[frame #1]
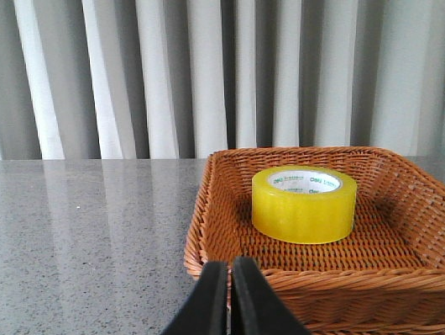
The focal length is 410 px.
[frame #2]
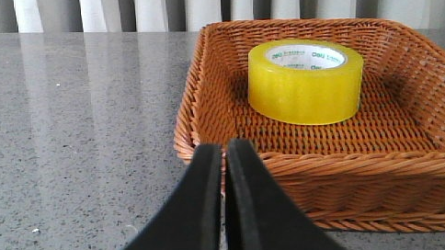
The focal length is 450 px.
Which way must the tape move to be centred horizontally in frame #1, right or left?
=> left
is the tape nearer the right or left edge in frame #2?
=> right
